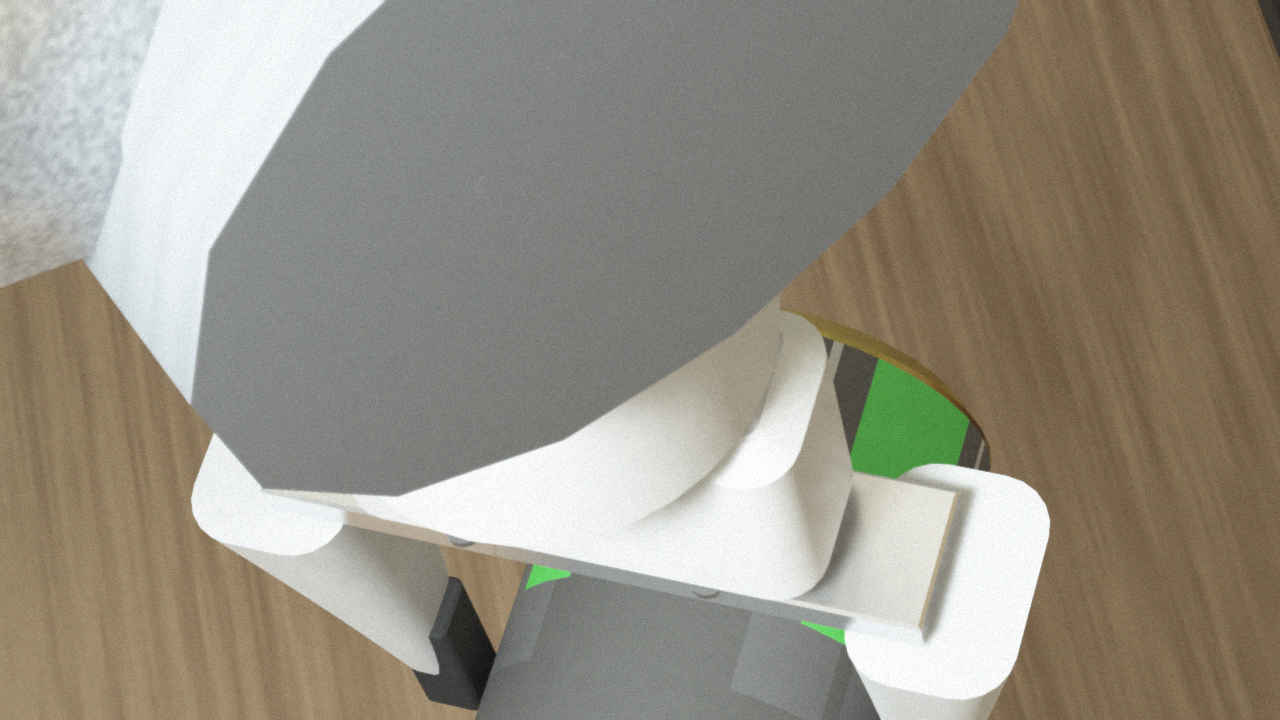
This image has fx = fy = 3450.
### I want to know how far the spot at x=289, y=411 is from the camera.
29.9 cm

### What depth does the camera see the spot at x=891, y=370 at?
52.7 cm

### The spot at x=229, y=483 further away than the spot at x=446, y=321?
Yep

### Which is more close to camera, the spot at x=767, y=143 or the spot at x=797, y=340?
The spot at x=767, y=143

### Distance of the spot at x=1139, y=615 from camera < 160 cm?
Yep

